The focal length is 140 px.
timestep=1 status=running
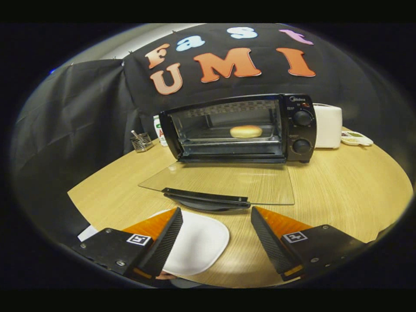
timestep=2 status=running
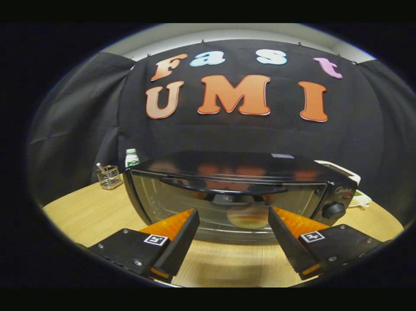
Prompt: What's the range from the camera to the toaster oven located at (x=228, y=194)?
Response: 14.8 centimeters

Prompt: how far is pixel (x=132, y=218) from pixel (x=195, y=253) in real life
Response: 23.0 centimeters

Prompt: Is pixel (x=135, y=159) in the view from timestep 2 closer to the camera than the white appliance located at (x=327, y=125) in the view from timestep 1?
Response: no

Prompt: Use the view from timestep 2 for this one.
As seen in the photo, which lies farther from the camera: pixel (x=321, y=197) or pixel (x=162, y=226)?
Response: pixel (x=321, y=197)

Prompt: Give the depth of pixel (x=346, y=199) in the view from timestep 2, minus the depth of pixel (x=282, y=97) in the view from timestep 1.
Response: -10.7 centimeters

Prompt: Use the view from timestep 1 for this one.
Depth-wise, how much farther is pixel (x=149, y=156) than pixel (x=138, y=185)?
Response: 28.5 centimeters

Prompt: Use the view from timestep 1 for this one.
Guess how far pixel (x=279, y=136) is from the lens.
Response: 28.5 centimeters

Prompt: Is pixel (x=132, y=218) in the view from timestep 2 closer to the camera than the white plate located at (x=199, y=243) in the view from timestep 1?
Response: no

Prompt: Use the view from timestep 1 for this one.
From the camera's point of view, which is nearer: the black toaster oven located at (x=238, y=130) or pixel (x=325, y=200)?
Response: pixel (x=325, y=200)

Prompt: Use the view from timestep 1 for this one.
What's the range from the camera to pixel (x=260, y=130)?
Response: 32.4 centimeters

